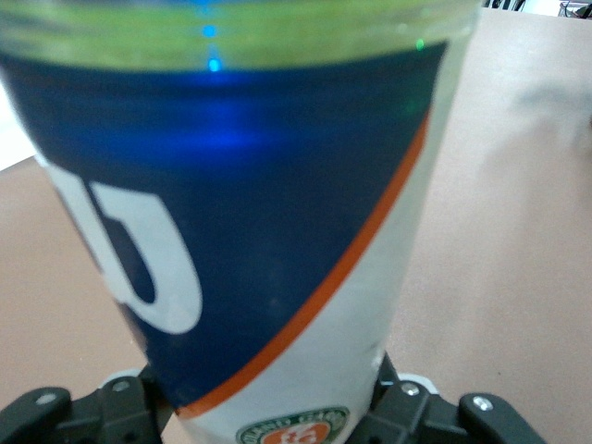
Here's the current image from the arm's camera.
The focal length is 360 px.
Please estimate the fingertips' distance from the can located at (258,231). [centimeters] Spell it out. Twelve centimetres
